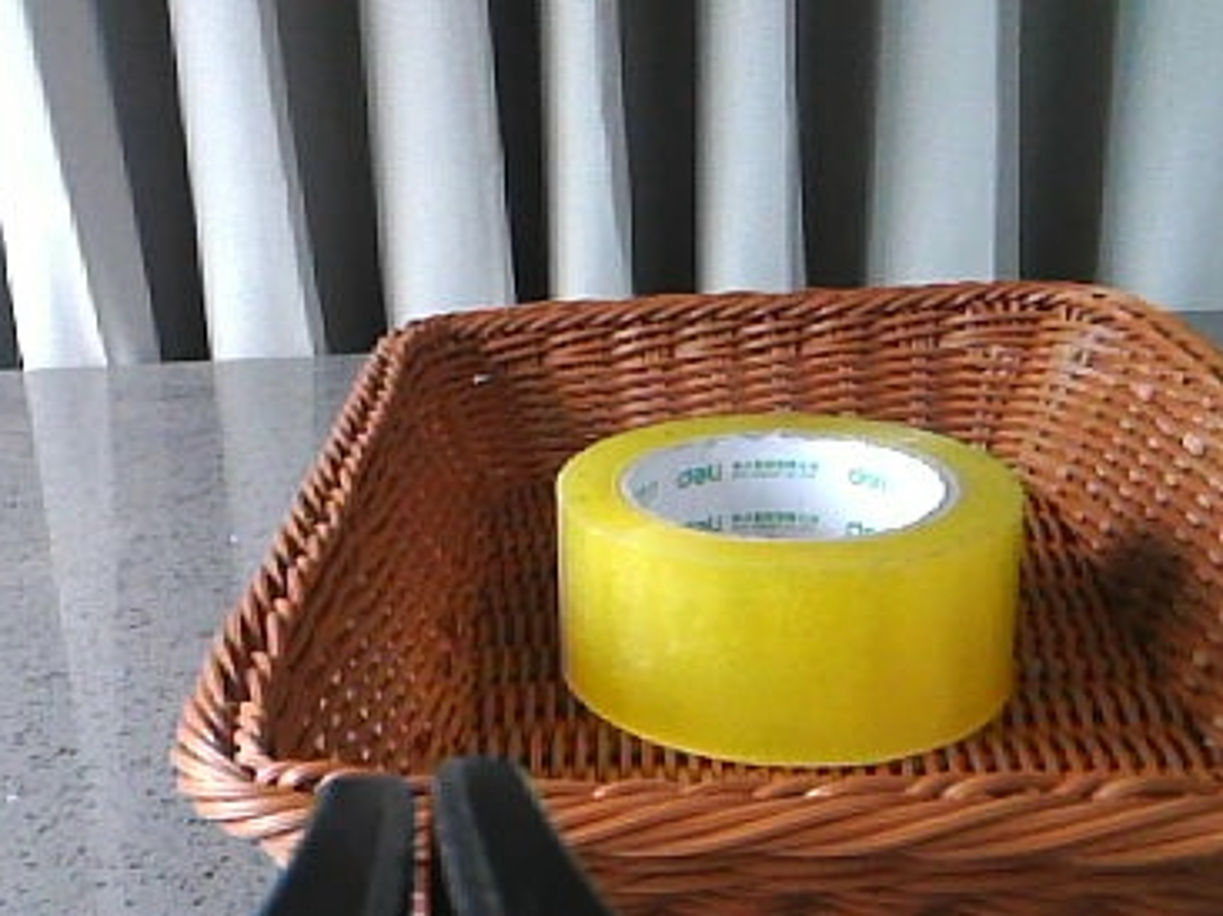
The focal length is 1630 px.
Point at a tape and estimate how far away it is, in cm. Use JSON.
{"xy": [790, 583], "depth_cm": 35.1}
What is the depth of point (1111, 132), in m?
0.739
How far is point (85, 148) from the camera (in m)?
0.764
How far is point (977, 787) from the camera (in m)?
0.258
